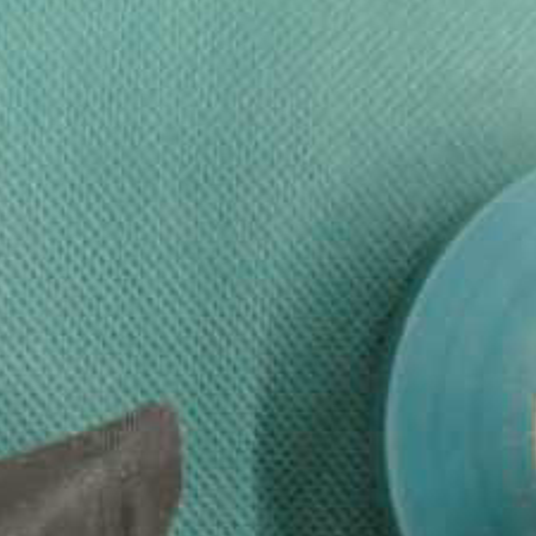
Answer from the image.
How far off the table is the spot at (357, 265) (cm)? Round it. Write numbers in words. zero centimetres
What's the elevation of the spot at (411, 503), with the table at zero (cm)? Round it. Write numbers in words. two centimetres
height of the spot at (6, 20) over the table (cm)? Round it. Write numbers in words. zero centimetres
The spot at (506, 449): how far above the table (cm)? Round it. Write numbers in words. two centimetres
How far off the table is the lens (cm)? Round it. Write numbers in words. eighteen centimetres
